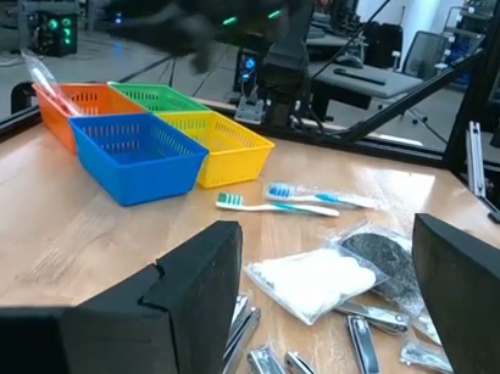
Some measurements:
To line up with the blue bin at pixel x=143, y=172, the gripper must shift left.
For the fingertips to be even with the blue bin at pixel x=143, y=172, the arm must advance 29.3 centimeters.
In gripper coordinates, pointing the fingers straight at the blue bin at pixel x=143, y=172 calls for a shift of 16.6 centimeters left and 10.2 centimeters down.
